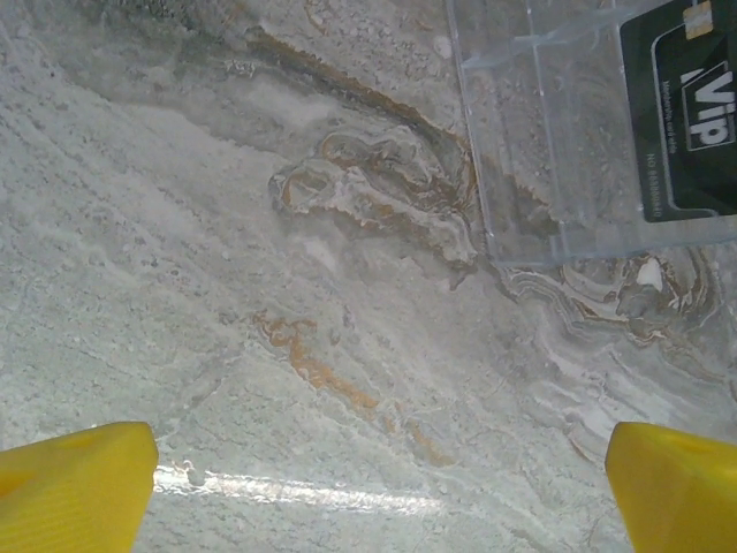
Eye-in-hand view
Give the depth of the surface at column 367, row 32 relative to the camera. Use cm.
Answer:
20 centimeters
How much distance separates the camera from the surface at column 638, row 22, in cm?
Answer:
19 centimeters
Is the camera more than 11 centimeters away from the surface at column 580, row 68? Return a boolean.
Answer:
True
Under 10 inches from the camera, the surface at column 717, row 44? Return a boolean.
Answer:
True
